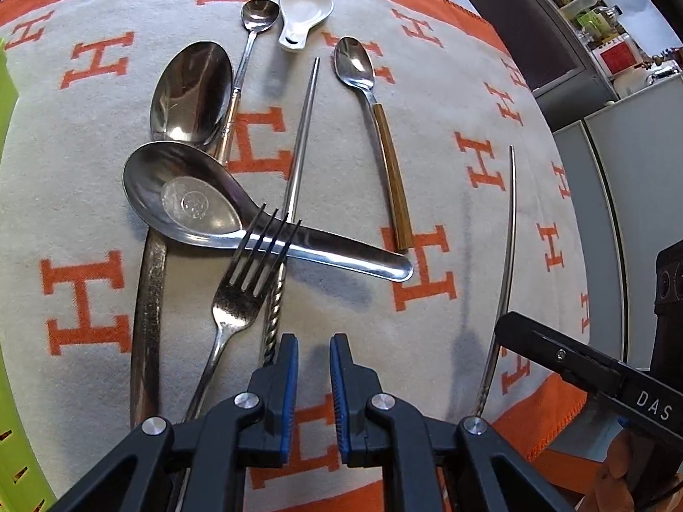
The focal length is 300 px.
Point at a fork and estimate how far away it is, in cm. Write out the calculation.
Location: (238, 304)
Endpoints: (212, 306), (250, 324)
Span in the image = sqrt((250 - 212)^2 + (324 - 306)^2) = 42 px
Real span: about 1.9 cm
Distance = focal length * real span / span in the image = 300 * 1.9 / 42 = 13.6 cm
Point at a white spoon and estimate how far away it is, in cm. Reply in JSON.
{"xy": [298, 11], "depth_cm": 15.3}
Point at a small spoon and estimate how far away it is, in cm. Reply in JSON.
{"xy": [260, 13], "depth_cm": 14.4}
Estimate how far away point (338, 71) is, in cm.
16.0
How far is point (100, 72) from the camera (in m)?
0.117
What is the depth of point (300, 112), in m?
0.151
